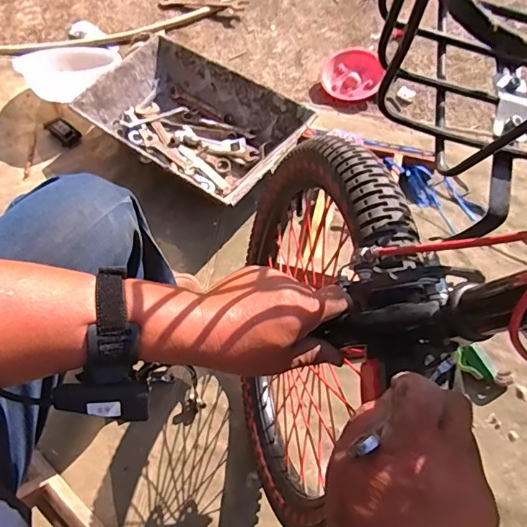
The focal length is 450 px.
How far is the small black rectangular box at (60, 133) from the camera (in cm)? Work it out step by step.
Edges: (51, 120), (77, 144)
Actual size ≈ 9.1 cm
Size in pixels = √((77 - 51)² + (144 - 120)²) = 35 px
Distance from the camera = focal length × actual size / size in pixels = 450 × 9.1 / 35 = 117.0 cm
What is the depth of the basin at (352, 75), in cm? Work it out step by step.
Edges: (320, 75), (383, 75)
Actual size ≈ 16.7 cm
Size in pixels = 383 - 320 = 63 px
Distance from the camera = focal length × actual size / size in pixels = 450 × 16.7 / 63 = 119.3 cm
